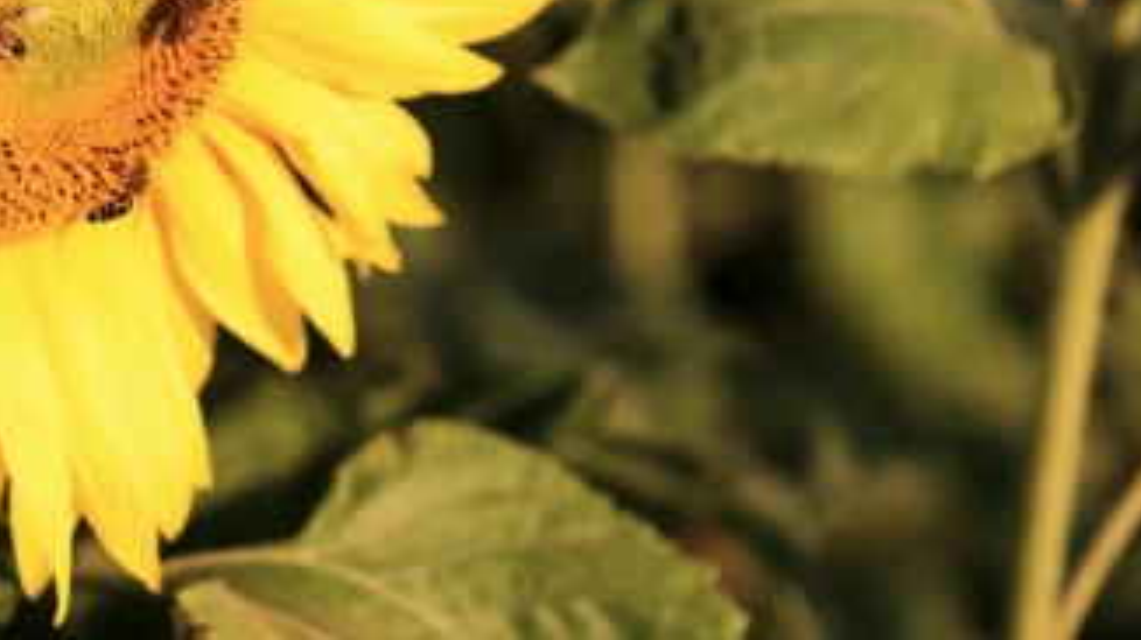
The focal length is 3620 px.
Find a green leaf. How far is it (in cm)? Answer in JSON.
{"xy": [820, 29], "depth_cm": 71.4}
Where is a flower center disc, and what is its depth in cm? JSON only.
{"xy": [36, 12], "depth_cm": 56.7}
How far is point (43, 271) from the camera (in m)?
0.58
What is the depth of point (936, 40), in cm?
72.4
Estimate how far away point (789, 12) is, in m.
0.71
